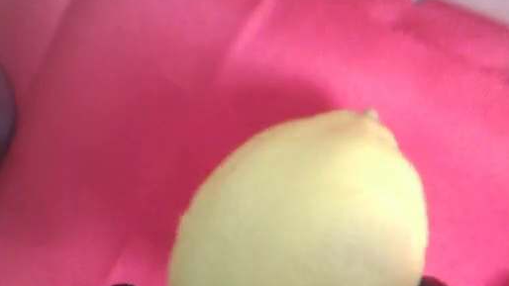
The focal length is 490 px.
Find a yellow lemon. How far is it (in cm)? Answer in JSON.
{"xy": [298, 260], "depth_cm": 9.7}
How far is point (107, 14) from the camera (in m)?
0.161
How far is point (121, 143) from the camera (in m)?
0.158
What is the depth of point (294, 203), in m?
0.099
